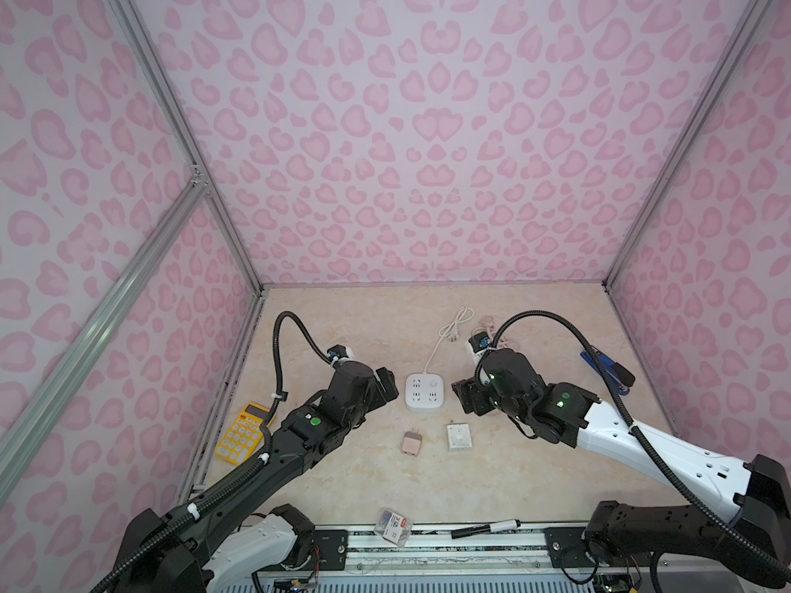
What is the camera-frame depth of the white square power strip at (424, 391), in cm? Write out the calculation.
Physical size ≈ 10.3 cm
Edges: (424, 371), (424, 411)
Size in pixels = 411 - 371 = 40 px
Focal length ≈ 370 px
Distance from the camera = focal length × physical size / size in pixels = 370 × 10.3 / 40 = 95.3 cm
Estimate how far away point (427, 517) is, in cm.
79.0
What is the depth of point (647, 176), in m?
0.977
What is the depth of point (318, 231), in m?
1.112
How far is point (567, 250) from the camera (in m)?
1.175
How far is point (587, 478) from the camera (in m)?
0.844
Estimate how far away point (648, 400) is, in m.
0.971
